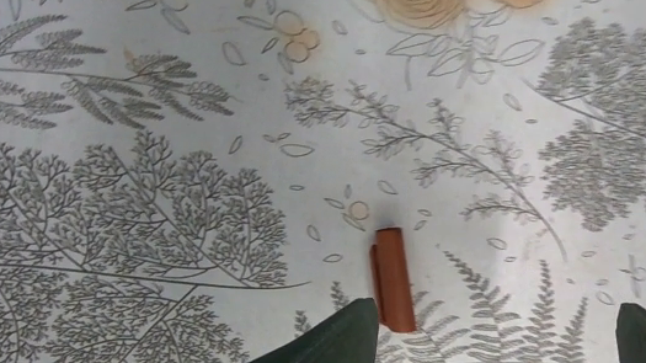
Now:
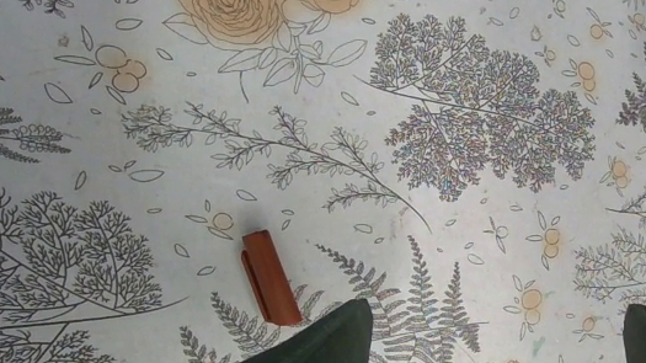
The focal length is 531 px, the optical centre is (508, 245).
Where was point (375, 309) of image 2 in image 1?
[489, 330]
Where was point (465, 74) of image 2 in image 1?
[639, 94]
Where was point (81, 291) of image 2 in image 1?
[215, 256]
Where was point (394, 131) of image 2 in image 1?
[550, 144]
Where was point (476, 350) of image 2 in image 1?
out of view
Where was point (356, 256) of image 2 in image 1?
[483, 271]
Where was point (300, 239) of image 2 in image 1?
[431, 243]
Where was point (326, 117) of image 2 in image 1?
[484, 118]
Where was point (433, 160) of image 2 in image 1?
[585, 183]
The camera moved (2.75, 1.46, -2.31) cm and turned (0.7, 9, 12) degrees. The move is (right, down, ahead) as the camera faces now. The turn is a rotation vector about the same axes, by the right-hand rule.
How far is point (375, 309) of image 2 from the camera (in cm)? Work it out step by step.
In image 1: (489, 330)
Lens distortion: small
With the camera's turn undone = (489, 330) rotated by (-0.7, -9, -12) degrees = (424, 349)
Shift in x = 424 - 375 = 49 px
Pixels from centre = 424 - 508 = -84 px
Depth = (focal length * move right - pixels from centre * move ahead) / shift = (531 * 2.75 - (-84) * (-2.31)) / 49 = (1460.25 - 194.04) / 49 = 1266.21 / 49 = 25.8 cm
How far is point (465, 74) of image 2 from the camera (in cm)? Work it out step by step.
In image 1: (639, 94)
Lens distortion: small
With the camera's turn undone = (639, 94) rotated by (-0.7, -9, -12) degrees = (521, 89)
Shift in x = 521 - 465 = 56 px
Pixels from centre = 521 - 508 = 13 px
Depth = (focal length * move right - pixels from centre * move ahead) / shift = (531 * 2.75 - 13 * (-2.31)) / 56 = (1460.25 - (-30.03)) / 56 = 1490.28 / 56 = 26.6 cm
